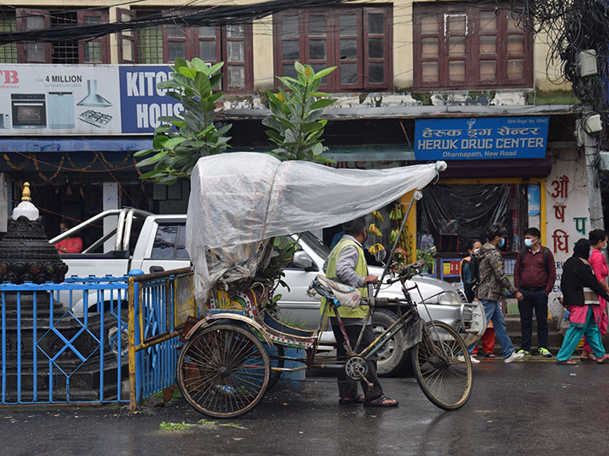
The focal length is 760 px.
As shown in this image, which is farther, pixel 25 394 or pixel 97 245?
pixel 97 245

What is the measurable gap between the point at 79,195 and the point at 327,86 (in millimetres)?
5596

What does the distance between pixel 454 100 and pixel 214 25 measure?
4.92m

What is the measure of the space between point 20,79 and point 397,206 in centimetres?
764

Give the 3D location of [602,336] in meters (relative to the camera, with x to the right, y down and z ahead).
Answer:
(4.51, 1.65, 11.56)

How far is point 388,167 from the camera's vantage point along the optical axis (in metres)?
15.0

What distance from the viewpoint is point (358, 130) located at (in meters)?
14.9

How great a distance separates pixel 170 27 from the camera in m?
15.4

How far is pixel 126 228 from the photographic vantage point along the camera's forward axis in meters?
10.7

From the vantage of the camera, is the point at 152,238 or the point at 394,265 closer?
the point at 394,265

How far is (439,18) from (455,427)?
10353 mm

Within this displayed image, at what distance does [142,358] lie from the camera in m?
7.23

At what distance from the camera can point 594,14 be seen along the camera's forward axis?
1165 centimetres

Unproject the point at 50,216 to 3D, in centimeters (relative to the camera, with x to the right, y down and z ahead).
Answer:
(-527, -23, 1588)

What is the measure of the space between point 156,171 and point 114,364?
214 cm

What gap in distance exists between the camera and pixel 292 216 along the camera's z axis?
7203 millimetres

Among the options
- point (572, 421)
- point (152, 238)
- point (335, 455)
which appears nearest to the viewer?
point (335, 455)

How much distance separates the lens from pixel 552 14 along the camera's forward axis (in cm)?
1227

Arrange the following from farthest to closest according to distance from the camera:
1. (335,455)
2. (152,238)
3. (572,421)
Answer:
(152,238) > (572,421) > (335,455)

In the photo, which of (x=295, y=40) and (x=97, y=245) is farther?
(x=295, y=40)

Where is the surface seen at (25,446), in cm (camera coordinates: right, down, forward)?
(-225, 176, 615)

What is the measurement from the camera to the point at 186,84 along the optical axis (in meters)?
8.15

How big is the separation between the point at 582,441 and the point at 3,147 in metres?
11.7
